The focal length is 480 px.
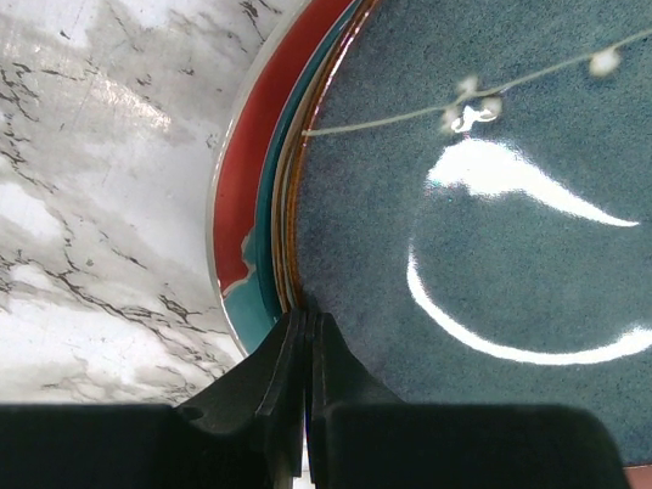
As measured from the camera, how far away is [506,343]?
0.178m

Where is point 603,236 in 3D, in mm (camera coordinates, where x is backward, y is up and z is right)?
(-163, 3, 96)

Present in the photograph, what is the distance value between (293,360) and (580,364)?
0.445ft

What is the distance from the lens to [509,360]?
0.180m

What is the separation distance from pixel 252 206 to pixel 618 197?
0.120 metres

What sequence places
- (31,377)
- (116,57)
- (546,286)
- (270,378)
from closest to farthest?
(270,378) < (116,57) < (546,286) < (31,377)

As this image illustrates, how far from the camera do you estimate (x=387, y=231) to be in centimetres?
15.7

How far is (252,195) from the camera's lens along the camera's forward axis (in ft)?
0.473

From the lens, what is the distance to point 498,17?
13.5cm

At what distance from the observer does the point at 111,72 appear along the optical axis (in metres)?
0.149

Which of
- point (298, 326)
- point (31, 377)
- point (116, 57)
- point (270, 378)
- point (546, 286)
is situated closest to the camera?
point (270, 378)

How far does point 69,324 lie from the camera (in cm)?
18.9

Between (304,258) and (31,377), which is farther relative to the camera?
(31,377)

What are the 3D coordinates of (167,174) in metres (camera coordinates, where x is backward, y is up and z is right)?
(-0.166, 0.024, -0.055)

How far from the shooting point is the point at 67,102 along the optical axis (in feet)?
0.496

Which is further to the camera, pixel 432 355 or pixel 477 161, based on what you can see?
pixel 432 355

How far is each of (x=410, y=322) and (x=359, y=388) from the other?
0.288ft

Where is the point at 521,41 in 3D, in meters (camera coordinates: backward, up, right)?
(-0.138, 0.058, 0.056)

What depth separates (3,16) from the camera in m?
0.138

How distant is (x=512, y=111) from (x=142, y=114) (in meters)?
0.117

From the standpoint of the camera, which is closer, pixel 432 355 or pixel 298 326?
pixel 298 326

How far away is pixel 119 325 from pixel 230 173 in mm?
93

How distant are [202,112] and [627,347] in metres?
0.179
